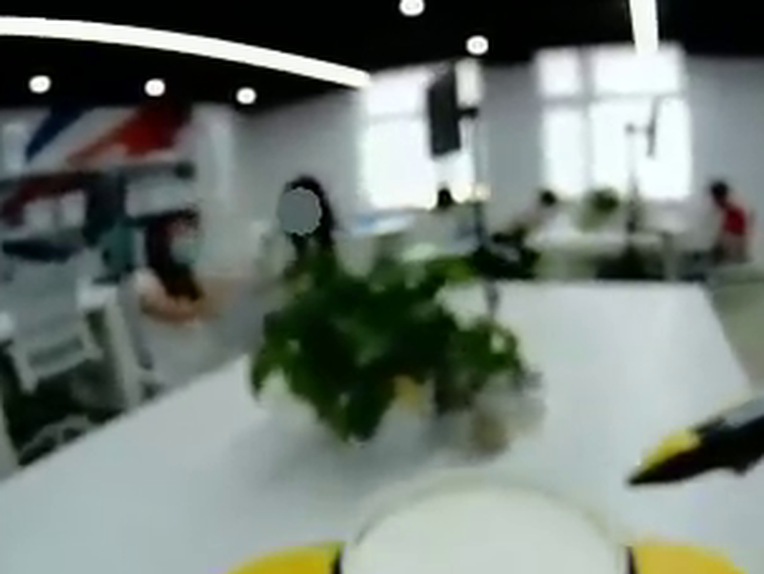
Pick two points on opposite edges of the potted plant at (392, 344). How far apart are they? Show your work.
Physical size ~ 21.4 cm
Edges: (390, 409), (396, 258)
Apparent size = sqrt((396 - 390)**2 + (409 - 258)**2) = 151 px
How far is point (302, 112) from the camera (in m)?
6.32
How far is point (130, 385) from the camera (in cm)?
257.1
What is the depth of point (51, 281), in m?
2.20
